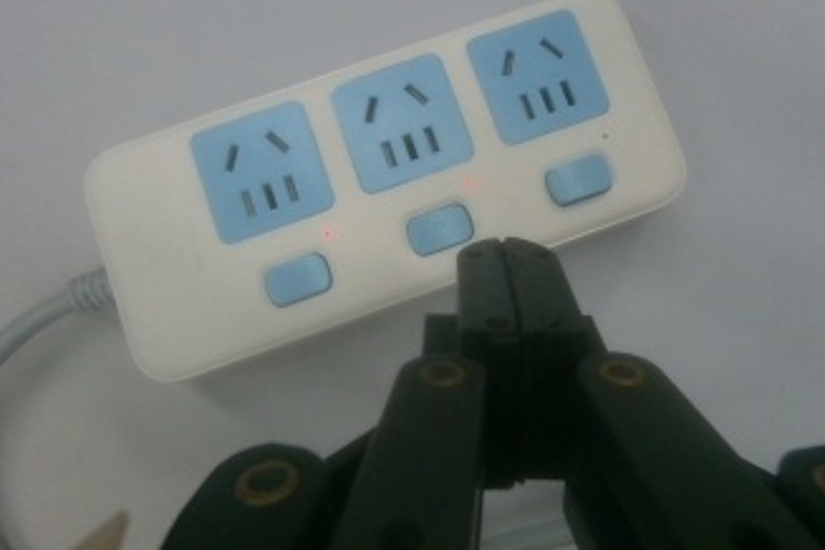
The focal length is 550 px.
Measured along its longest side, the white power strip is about 16 centimetres.
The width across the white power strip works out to 7 centimetres.
